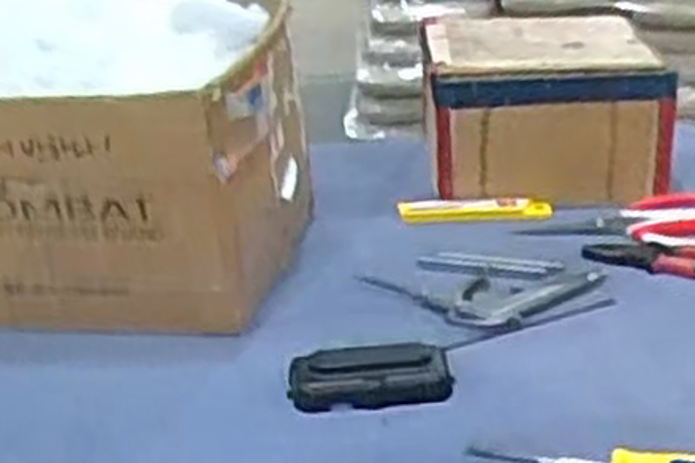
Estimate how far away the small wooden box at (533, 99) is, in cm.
112.4
